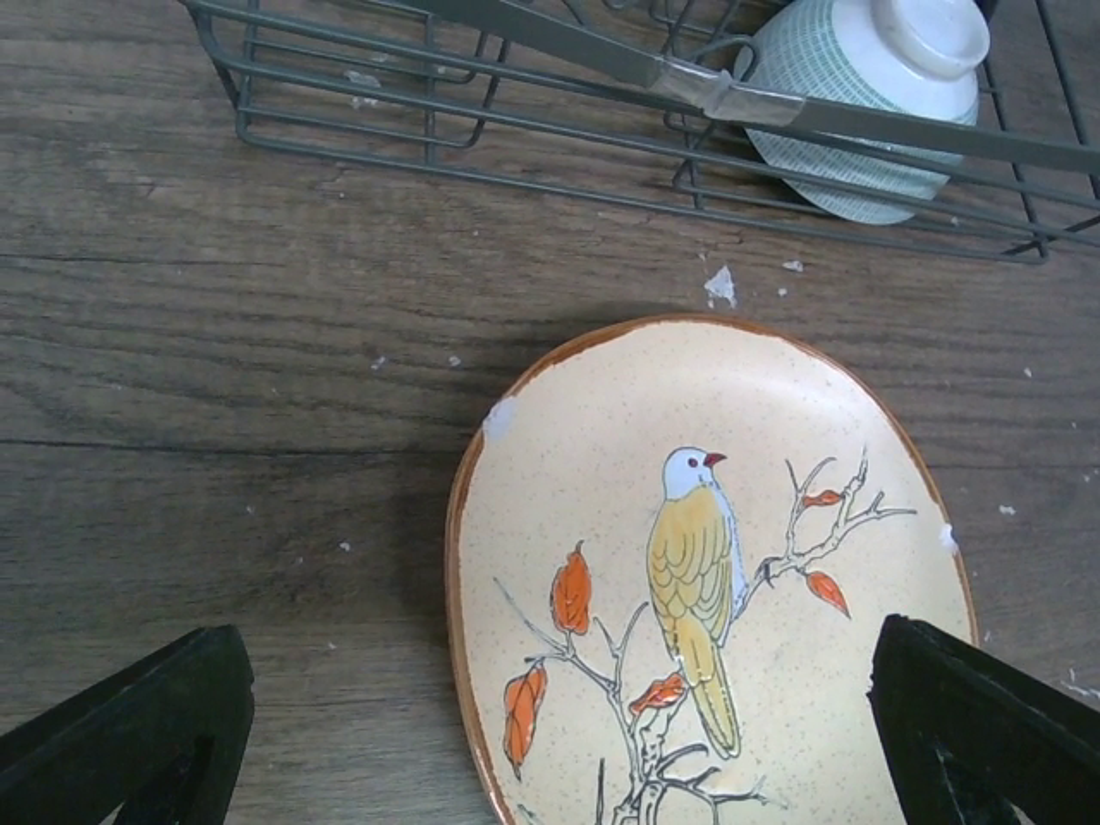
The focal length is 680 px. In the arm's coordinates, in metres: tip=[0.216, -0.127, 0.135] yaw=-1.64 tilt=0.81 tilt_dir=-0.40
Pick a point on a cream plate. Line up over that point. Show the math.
Cream plate: at (693, 519)
Where the gripper would land: (447, 656)
Error right in the image ≈ 0.088 m
Error up in the image ≈ 0.044 m
Image right, in the arm's axes = (cos(yaw), sin(yaw)) = (cos(-1.64), sin(-1.64)) = (-0.069, -0.998)
Image up, in the arm's axes = (-sin(yaw), cos(yaw)) = (0.998, -0.069)
Move = error right × image right + error up × image up = 0.088 × (-0.069, -0.998) + 0.044 × (0.998, -0.069) = (0.038, -0.091) m
Target = tip + move = (0.216, -0.127) + (0.038, -0.091) = (0.254, -0.218) m
Length of the move = √(0.038² + (-0.091)²) = 0.099 m
Lined up to begin with (within 0.02 m)? 0.099 ≥ 0.02, so no
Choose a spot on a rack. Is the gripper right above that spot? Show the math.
Rack: at (346, 81)
Where the gripper would land: (447, 656)
Error right in the image ≈ -0.043 m
Error up in the image ≈ 0.199 m
Image right, in the arm's axes = (cos(yaw), sin(yaw)) = (cos(-1.64), sin(-1.64)) = (-0.069, -0.998)
Image up, in the arm's axes = (-sin(yaw), cos(yaw)) = (0.998, -0.069)
Move = error right × image right + error up × image up = -0.043 × (-0.069, -0.998) + 0.199 × (0.998, -0.069) = (0.202, 0.029) m
Target = tip + move = (0.216, -0.127) + (0.202, 0.029) = (0.418, -0.098) m
Length of the move = √(0.202² + 0.029²) = 0.204 m
Lined up (within 0.02 m)? 0.204 ≥ 0.02, so no
